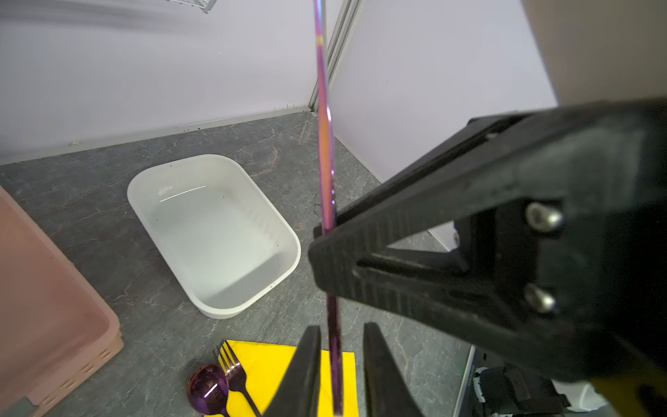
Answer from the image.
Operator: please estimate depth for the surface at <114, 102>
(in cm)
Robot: Somewhere near 40.6 cm.
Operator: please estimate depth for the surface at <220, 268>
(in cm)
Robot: Somewhere near 36.8 cm.
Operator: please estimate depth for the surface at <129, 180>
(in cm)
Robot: Somewhere near 39.1 cm.
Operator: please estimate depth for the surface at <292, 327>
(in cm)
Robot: Somewhere near 36.4 cm.
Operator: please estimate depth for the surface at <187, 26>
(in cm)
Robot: Somewhere near 41.4 cm.
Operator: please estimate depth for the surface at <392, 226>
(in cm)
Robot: Somewhere near 6.5 cm.
